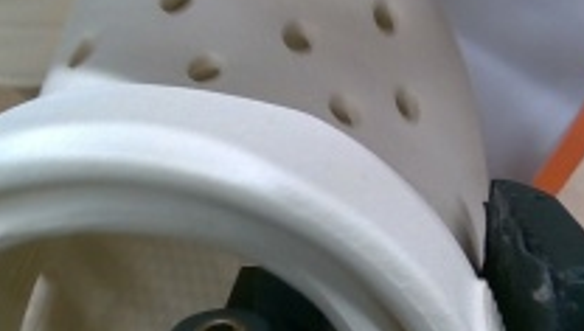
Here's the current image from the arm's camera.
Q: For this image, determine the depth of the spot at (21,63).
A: 7.4 inches from the camera.
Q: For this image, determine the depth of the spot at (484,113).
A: 7.7 inches from the camera.
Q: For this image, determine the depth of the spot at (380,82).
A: 4.6 inches from the camera.
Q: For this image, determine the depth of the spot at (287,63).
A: 4.2 inches from the camera.
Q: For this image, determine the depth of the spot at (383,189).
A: 3.1 inches from the camera.
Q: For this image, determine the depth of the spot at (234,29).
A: 4.4 inches from the camera.
